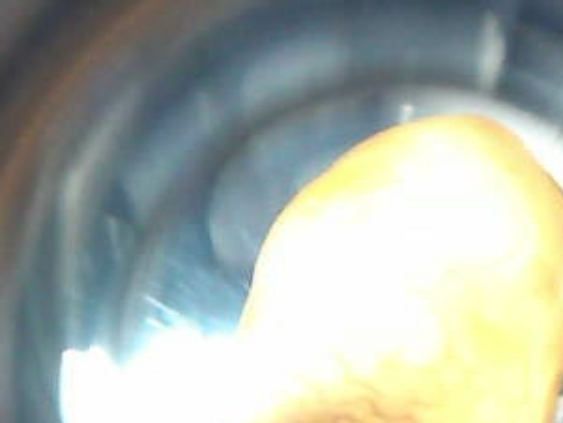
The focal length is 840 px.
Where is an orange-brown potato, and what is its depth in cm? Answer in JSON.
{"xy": [401, 397], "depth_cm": 11.6}
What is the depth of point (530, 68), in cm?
19.9
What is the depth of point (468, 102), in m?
0.208
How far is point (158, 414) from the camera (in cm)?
21.4
